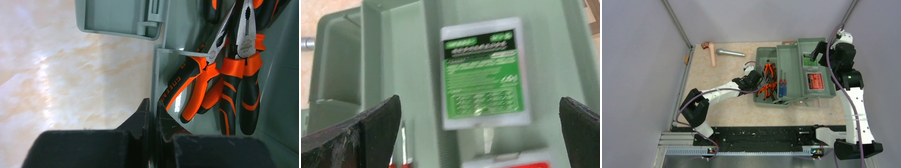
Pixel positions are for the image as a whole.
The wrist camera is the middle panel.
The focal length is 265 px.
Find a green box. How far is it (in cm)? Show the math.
Position in the image: (483, 72)
Edges: (479, 22), (487, 126)
Size in pixels = √((487 − 479)² + (126 − 22)²) = 104 px
Physical size ≈ 10.2 cm
Distance from the camera = focal length × physical size ÷ size in pixels = 265 × 10.2 ÷ 104 = 26.0 cm
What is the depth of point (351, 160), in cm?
9.1
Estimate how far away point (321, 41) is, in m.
0.463
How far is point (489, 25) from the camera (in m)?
0.263
